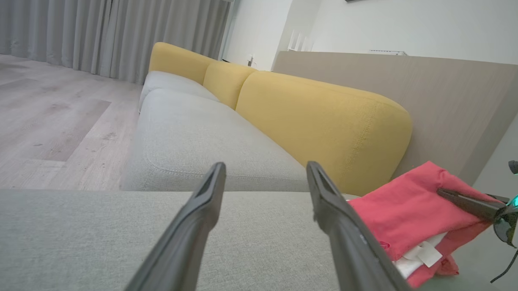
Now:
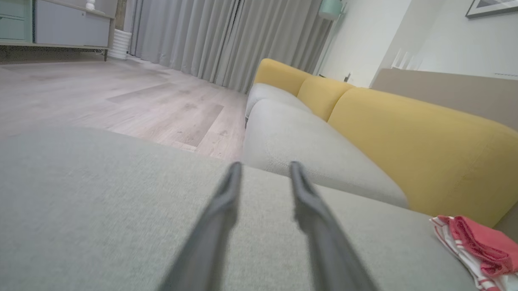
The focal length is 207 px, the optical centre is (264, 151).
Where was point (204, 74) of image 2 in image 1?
[82, 64]
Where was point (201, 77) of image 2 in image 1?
[78, 68]
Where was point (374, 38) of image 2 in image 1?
[270, 21]
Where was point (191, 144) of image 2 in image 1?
[56, 159]
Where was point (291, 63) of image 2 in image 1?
[192, 48]
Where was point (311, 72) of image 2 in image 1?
[215, 57]
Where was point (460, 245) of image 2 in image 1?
hidden
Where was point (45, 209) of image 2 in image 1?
out of view
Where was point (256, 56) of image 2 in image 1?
[148, 41]
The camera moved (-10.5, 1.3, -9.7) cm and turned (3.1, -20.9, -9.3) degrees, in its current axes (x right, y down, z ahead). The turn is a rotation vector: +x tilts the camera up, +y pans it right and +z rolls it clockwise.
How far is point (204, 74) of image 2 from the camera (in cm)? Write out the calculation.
Same point in image 1: (82, 64)
Lens distortion: too large to triangulate
Depth ≈ 351.5 cm
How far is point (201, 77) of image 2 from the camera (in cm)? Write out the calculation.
Same point in image 1: (78, 68)
Lens distortion: too large to triangulate
Depth ≈ 352.8 cm
